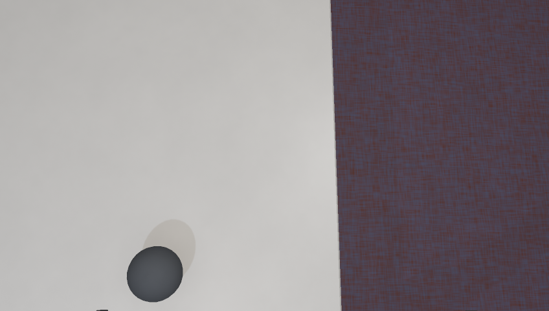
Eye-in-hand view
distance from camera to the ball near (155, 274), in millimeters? 388
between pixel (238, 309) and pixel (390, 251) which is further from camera pixel (390, 251)
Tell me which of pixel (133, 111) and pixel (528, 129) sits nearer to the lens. pixel (133, 111)
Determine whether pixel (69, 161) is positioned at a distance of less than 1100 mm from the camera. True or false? true
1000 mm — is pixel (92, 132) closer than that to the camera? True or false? true
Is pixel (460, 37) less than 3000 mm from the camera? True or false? true
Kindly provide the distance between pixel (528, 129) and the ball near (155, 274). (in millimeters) 1295
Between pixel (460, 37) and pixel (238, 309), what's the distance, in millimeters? 1230
